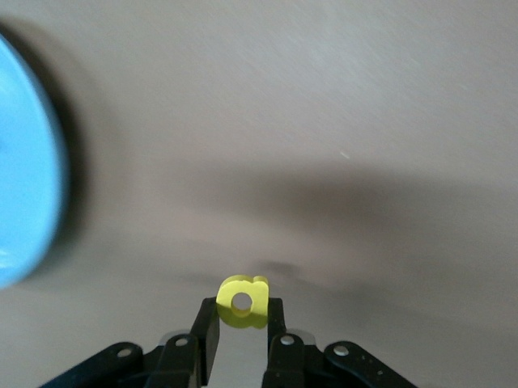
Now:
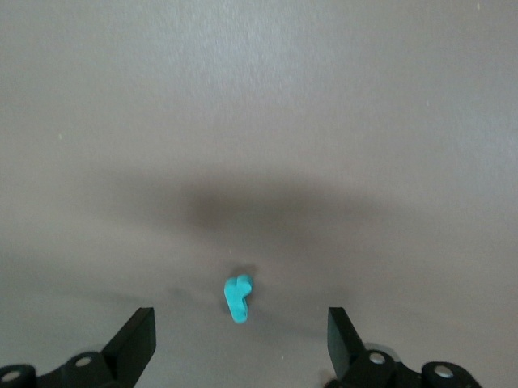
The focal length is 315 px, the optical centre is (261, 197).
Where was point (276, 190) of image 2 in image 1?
[468, 326]
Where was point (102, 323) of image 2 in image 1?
out of view
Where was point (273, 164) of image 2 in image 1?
[466, 304]
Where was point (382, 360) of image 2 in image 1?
on the gripper
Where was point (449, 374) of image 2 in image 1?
on the gripper
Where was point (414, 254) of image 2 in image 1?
out of view
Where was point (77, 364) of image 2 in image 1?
on the gripper
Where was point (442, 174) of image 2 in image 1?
out of view
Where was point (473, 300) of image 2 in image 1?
out of view
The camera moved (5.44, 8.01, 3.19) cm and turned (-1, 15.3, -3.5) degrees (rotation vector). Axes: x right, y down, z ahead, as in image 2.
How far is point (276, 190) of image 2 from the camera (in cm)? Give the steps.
In image 1: (468, 326)
Lens distortion: small
Corrected for the turn = (468, 326) rotated by (1, -15.3, 3.5) degrees = (356, 313)
Disparity in y = 313 - 190 = 123 px
Pixels from centre = 313 - 197 = 116 px
Depth = (focal length * move down - pixels from centre * move ahead) / disparity = (315 * 8.01 - 116 * 3.19) / 123 = (2523.15 - 370.04) / 123 = 2153.11 / 123 = 17.5 cm
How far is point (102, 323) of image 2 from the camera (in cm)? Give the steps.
In image 1: out of view, so can't triangulate
Depth by eye ~ 18.6 cm
